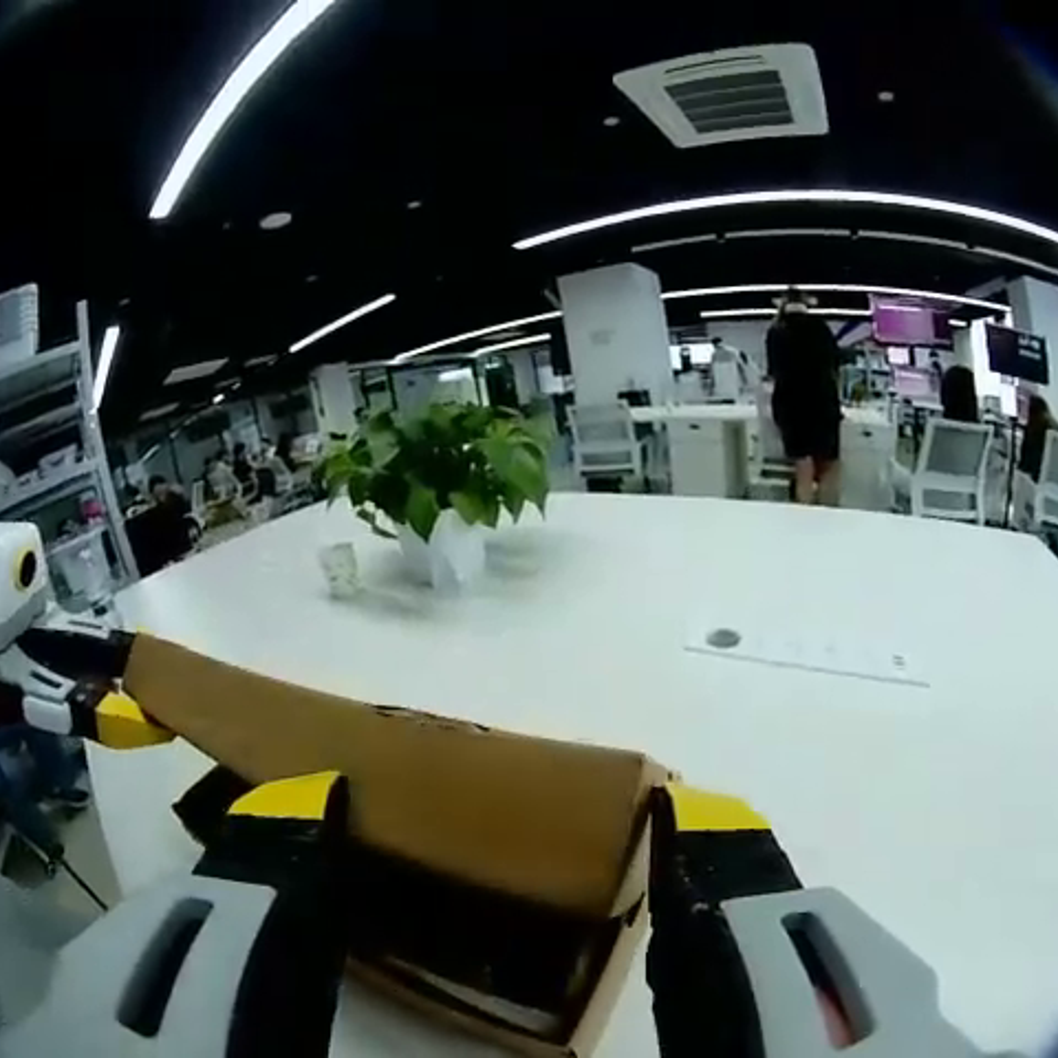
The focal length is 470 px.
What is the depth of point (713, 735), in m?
0.351
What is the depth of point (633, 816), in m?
0.087
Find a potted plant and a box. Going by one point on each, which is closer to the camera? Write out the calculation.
Potted plant: pixel (439, 472), depth ≈ 65.9 cm
Box: pixel (499, 882), depth ≈ 8.5 cm
Comparison: 8.5 < 65.9
Answer: box
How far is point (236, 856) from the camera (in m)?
0.065
